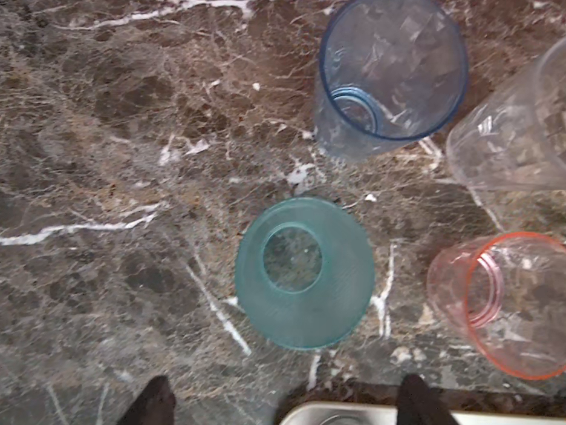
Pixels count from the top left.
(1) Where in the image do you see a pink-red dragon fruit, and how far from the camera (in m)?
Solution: No pink-red dragon fruit in view, so I can't say.
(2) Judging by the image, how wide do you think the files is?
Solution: I'd need a view that shows the files, and this one doesn't.
